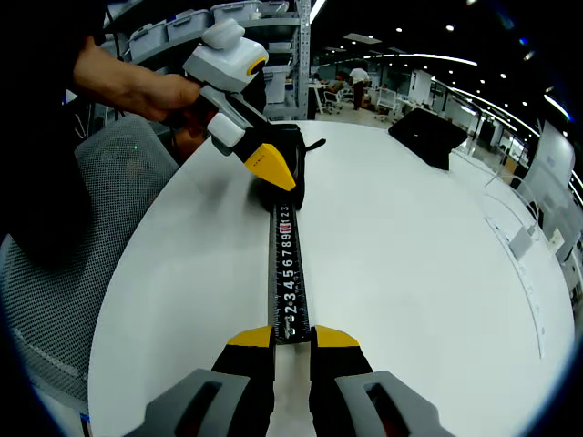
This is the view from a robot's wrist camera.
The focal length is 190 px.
the case at pixel [290, 161] distance to camera = 7.2 inches.
depth to the spot at pixel [181, 174] = 11.6 inches.
measured depth of the spot at pixel [421, 193] = 10.5 inches.
the case at pixel [290, 161] → the blade at pixel [286, 273] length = 4.3 inches.
depth at the blade at pixel [286, 273] = 5.5 inches.
relative depth the spot at pixel [168, 159] wrt the spot at pixel [414, 286] = 5.7 inches.
distance from the spot at pixel [168, 159] to the spot at pixel [181, 174] = 2.3 inches.
